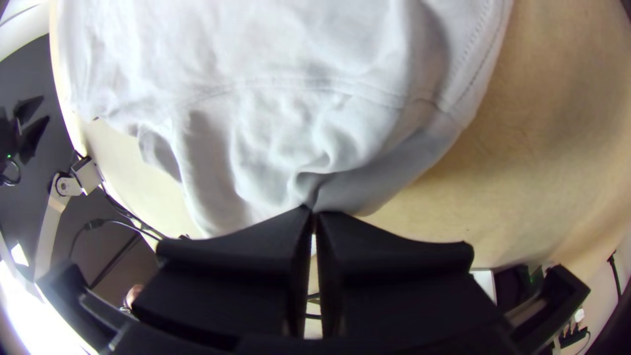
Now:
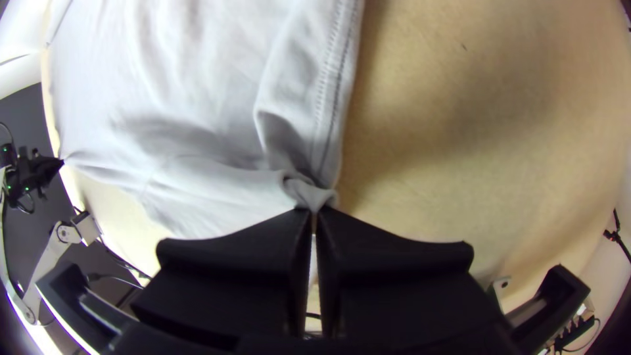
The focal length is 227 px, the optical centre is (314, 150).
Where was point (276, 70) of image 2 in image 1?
out of view
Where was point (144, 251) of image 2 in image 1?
[145, 201]
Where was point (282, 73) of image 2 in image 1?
out of view
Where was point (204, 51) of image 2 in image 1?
out of view
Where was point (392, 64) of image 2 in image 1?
out of view
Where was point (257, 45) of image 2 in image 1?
out of view
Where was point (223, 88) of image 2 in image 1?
out of view
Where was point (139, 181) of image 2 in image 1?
[151, 109]
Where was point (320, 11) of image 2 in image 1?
out of view
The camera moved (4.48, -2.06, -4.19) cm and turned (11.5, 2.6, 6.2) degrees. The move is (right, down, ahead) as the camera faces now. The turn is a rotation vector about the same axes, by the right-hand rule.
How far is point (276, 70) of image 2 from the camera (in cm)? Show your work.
In image 1: out of view, so can't triangulate
Depth ≈ 10.3 cm
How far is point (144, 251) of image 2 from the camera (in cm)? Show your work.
In image 1: (145, 201)
Lens distortion: too large to triangulate
Depth ≈ 24.4 cm
